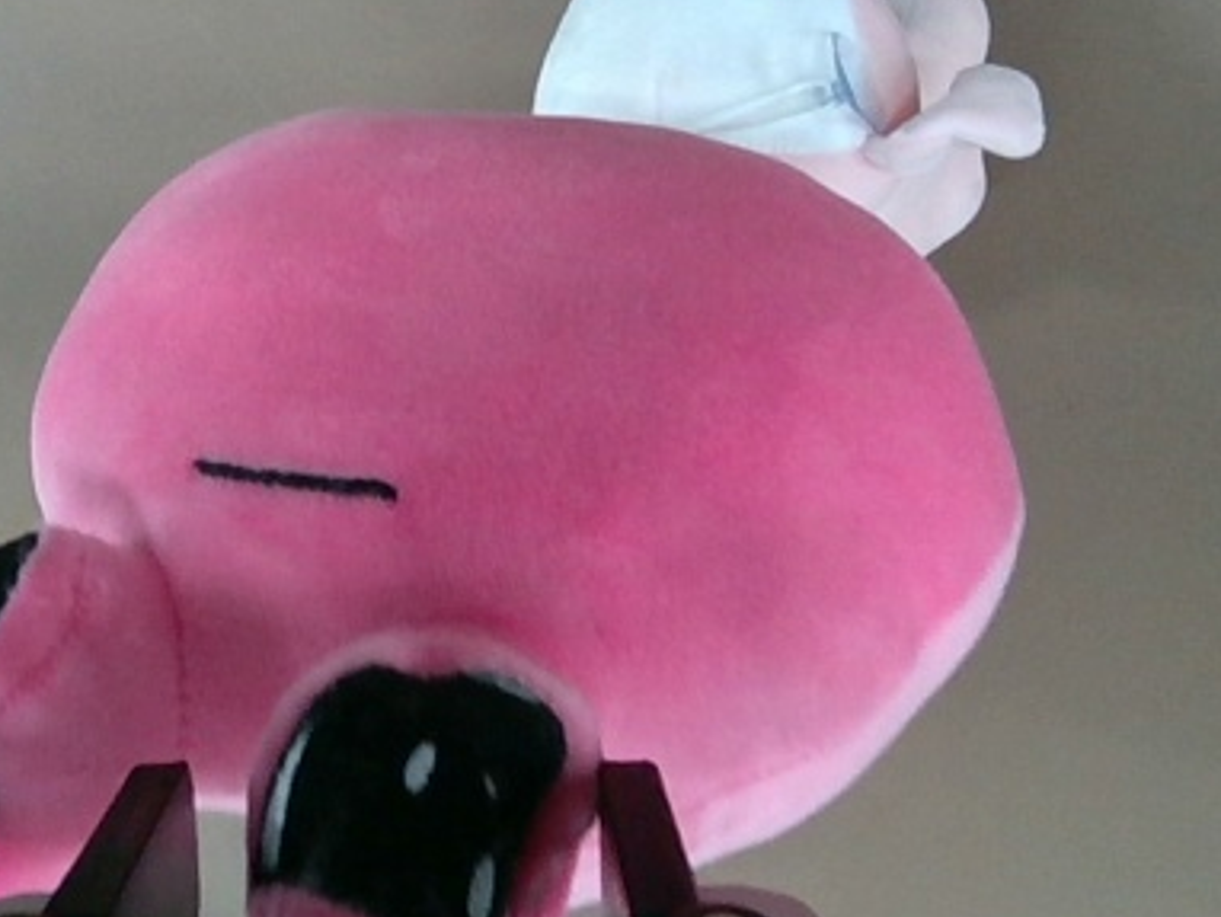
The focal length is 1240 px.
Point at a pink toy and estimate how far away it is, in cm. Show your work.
Location: (490, 452)
Edge pixels: (33, 436), (809, 814)
Size in the image = √((809 - 33)² + (814 - 436)²) = 863 px
Actual size ≈ 13.2 cm
Distance = focal length × actual size / size in the image = 1240 × 13.2 / 863 = 19.0 cm
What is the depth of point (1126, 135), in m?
0.410
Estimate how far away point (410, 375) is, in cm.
18.2
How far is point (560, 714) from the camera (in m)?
0.161
